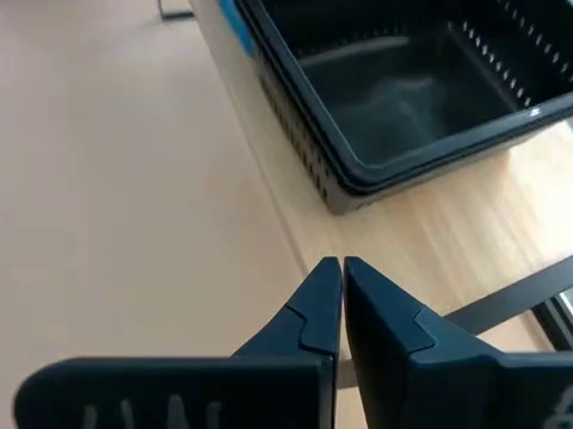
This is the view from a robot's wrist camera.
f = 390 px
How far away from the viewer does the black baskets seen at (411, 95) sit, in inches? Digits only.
8.9
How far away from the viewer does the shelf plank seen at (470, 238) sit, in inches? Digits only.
7.2
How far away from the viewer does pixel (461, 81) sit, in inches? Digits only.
9.1
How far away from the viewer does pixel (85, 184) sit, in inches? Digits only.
13.1
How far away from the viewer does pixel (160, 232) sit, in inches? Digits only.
12.7
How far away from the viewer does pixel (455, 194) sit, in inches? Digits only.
7.6
